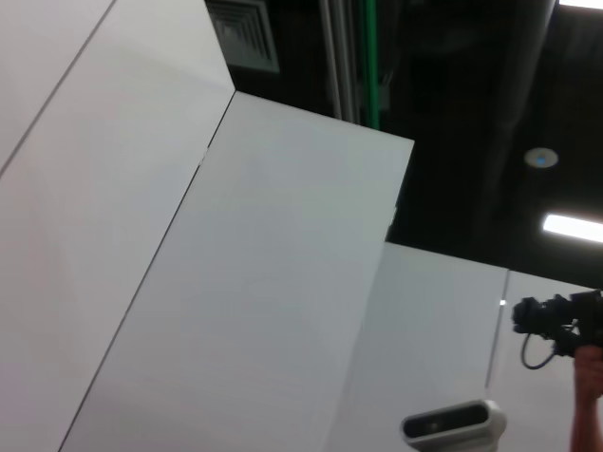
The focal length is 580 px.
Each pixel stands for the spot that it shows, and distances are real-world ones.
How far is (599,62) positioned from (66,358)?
124.96 inches

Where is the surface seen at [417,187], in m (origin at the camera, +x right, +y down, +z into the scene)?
(0.935, -0.311, 4.690)

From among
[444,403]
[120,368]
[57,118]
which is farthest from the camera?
[444,403]

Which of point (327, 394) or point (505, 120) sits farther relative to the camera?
point (505, 120)

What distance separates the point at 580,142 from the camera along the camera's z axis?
3934 millimetres

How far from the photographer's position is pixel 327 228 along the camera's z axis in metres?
1.09

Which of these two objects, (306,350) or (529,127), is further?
(529,127)

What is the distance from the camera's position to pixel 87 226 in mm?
847

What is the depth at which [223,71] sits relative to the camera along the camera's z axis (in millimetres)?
1173

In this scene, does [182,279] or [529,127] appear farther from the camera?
[529,127]

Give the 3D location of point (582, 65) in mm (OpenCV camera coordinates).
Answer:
(1521, -873, 3184)

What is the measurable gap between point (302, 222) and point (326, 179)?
4.26 inches

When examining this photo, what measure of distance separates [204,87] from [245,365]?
52.6 cm

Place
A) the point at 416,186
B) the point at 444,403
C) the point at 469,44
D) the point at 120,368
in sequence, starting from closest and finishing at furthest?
the point at 120,368
the point at 444,403
the point at 469,44
the point at 416,186

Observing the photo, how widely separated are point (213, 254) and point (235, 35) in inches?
102.72

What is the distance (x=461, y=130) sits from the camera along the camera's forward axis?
393.2 centimetres

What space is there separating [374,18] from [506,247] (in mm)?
2719

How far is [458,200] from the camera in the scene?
4724 millimetres

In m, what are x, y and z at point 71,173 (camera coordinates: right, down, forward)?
(-0.313, -0.072, 0.791)

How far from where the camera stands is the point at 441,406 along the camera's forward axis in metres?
1.48

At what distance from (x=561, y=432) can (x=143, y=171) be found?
1.17 metres

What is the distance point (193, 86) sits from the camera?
106.3cm

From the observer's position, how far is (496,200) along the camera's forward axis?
15.141 ft
